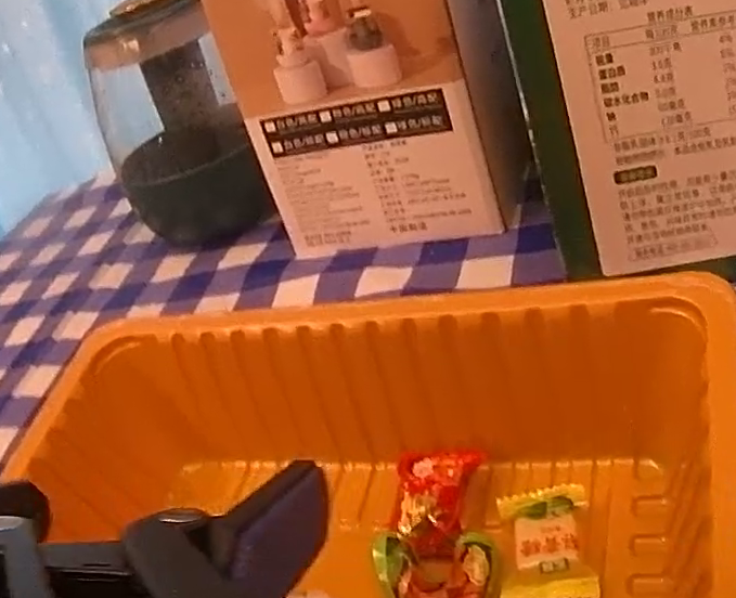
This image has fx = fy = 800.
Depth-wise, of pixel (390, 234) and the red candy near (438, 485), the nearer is the red candy near (438, 485).
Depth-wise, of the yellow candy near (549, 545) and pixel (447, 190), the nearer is the yellow candy near (549, 545).
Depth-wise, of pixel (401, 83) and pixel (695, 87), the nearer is pixel (695, 87).
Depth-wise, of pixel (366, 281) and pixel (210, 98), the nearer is pixel (366, 281).
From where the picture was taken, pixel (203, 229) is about 54.7cm away.
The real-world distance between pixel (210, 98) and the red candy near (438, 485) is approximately 34.6cm.
